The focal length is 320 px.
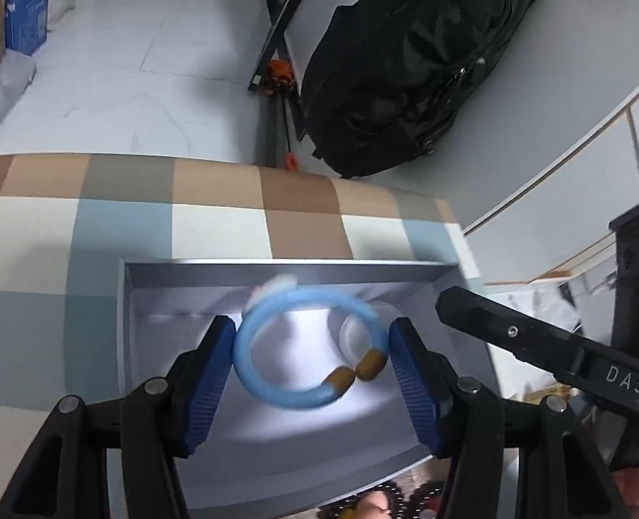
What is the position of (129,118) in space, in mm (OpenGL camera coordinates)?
(-512, 376, -678)

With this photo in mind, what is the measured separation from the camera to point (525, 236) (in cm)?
51.8

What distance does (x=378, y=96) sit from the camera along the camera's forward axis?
37.4cm

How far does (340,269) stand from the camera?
0.145m

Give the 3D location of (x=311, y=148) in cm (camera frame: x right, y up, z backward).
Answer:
(-2.1, 29.3, -80.5)

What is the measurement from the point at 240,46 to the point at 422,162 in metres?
1.055

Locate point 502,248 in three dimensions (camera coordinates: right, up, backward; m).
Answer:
(0.363, 0.018, -0.554)

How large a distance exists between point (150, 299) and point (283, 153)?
0.791 meters

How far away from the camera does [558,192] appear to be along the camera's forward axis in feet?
1.208

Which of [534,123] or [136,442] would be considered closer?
[136,442]

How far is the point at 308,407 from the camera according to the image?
0.349 feet

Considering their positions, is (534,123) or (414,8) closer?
(414,8)

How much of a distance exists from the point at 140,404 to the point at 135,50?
4.018ft

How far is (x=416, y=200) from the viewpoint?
11.84 inches

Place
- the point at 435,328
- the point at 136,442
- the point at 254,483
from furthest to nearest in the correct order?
the point at 435,328, the point at 254,483, the point at 136,442

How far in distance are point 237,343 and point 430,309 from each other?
0.445 ft

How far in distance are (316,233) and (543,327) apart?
0.161 metres

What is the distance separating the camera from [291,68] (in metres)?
0.986

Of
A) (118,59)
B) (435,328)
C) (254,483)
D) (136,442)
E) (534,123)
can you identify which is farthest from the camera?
(118,59)

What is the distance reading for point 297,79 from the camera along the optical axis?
3.092 feet

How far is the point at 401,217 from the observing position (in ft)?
0.907

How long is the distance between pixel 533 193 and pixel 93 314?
1.597 ft

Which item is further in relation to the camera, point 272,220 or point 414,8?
point 414,8
